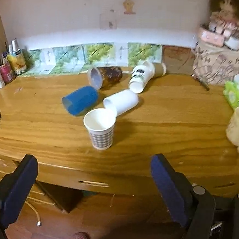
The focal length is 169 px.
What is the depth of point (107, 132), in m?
0.371
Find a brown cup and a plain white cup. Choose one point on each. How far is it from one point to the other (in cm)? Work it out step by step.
Brown cup: at (105, 77), depth: about 57.6 cm
Plain white cup: at (121, 102), depth: about 47.3 cm
Gap in the image plane: about 9.9 cm
Depth gap = 57.6 - 47.3 = 10.3 cm
Total distance = sqrt(gap in the image plane^2 + depth gap^2) = sqrt(9.9^2 + 10.3^2) = 14.3 cm
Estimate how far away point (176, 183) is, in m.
0.077
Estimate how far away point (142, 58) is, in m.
0.729
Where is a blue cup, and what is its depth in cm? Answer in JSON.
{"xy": [80, 100], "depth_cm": 50.4}
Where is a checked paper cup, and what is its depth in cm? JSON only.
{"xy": [100, 128], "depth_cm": 39.9}
